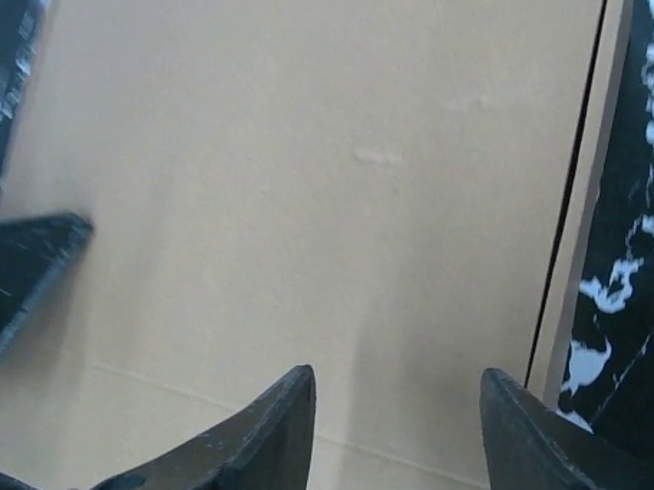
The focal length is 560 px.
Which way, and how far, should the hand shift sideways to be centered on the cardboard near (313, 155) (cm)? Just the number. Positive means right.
-3.0
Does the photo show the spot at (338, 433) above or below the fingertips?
below
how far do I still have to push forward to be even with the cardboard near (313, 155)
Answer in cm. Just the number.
8.9
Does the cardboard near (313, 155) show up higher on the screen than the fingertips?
yes
